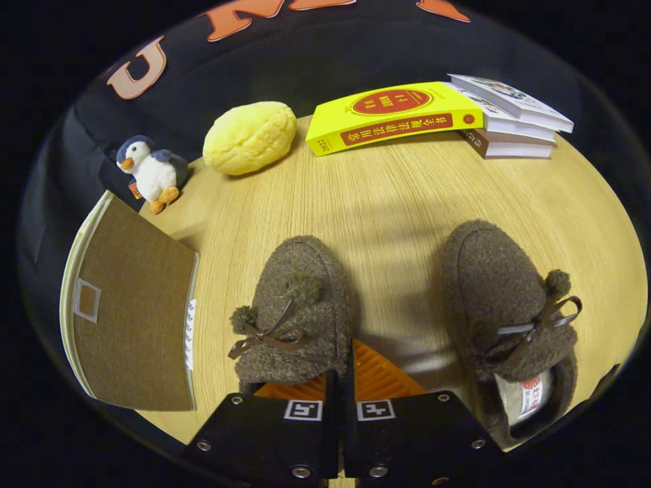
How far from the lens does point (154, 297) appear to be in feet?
0.617

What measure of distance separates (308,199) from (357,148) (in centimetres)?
12.0

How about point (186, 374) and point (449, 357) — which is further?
point (186, 374)

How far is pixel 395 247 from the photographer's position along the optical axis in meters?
0.202

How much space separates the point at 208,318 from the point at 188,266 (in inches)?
3.42

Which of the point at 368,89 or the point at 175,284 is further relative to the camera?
the point at 368,89

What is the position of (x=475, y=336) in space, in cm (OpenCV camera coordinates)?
(8.4, 6.0, 9.4)

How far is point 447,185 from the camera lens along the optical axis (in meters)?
0.215

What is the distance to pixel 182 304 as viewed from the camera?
229 mm

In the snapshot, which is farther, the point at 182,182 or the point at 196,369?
the point at 182,182

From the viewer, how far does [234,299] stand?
229 millimetres

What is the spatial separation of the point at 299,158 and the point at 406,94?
0.216 m

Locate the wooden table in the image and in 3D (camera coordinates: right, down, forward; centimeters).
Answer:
(389,203), at (6.8, -5.0, 22.8)

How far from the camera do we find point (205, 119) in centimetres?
47.3

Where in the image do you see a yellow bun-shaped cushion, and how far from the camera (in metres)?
(251, 137), 0.275 metres

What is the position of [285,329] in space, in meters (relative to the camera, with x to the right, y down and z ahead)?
(-0.024, 0.056, 0.119)

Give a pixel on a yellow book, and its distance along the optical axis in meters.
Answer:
(392, 115), 0.238 meters

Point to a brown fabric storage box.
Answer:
(131, 318)

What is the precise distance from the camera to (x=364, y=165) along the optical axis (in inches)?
10.61

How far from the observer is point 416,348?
0.490 ft

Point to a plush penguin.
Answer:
(150, 171)

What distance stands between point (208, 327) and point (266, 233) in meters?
0.149
